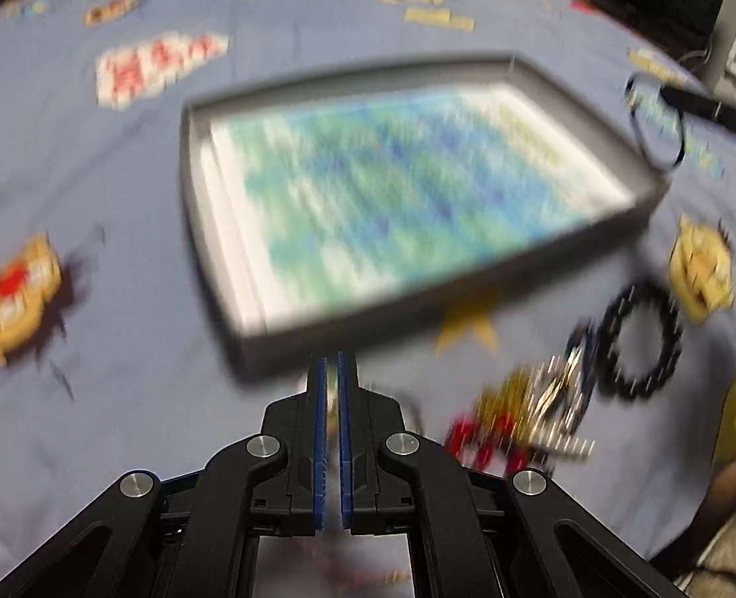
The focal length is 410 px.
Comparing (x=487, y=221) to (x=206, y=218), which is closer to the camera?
(x=206, y=218)

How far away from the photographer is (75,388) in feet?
0.47

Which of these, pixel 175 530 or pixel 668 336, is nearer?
pixel 175 530

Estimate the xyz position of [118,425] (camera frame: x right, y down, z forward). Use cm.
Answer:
(-10.1, 5.5, 14.1)

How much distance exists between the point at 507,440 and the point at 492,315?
0.211 feet

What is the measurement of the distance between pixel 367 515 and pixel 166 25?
0.56 metres

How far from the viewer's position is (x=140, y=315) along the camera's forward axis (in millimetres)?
173

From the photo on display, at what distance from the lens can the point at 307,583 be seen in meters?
0.14

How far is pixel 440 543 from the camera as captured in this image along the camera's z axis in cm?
5.6

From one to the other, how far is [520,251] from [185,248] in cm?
16.9

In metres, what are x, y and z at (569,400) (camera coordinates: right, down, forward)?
(0.110, 0.056, 0.200)

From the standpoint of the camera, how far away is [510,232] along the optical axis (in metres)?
0.23

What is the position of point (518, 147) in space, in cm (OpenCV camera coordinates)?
(11.6, -11.2, 28.1)

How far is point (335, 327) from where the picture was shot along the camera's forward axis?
162mm

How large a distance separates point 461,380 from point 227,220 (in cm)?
15.1

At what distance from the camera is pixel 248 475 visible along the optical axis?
0.07 meters

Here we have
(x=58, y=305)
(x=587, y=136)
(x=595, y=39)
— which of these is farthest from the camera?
(x=595, y=39)

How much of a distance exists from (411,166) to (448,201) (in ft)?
0.12

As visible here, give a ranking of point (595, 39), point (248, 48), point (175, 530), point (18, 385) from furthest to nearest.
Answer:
point (595, 39), point (248, 48), point (18, 385), point (175, 530)

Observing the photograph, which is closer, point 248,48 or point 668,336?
point 668,336

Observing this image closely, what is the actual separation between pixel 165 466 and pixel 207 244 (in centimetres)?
10.3

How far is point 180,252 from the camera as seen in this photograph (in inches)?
7.81

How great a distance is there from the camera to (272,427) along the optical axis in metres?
0.09
